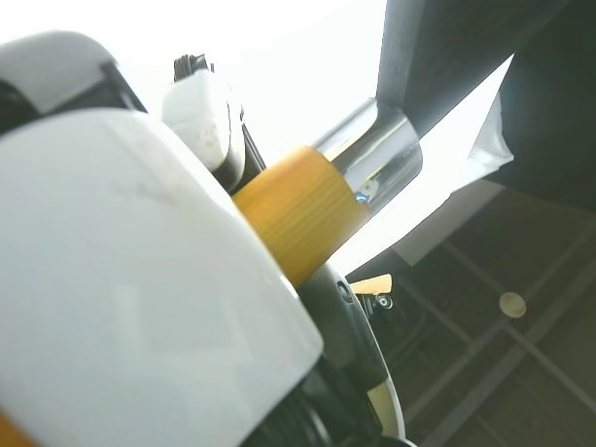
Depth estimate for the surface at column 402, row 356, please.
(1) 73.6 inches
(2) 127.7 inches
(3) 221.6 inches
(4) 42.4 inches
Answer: 1
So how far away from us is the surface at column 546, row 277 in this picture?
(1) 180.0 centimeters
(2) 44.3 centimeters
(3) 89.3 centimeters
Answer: 1
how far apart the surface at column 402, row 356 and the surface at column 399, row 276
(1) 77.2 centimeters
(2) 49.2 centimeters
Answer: 2
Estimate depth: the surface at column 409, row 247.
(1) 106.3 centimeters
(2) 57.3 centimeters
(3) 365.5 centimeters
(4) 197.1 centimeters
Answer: 4
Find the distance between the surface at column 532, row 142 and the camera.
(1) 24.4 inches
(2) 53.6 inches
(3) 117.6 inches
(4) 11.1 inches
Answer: 1
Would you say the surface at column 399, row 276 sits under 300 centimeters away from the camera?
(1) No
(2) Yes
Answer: 2
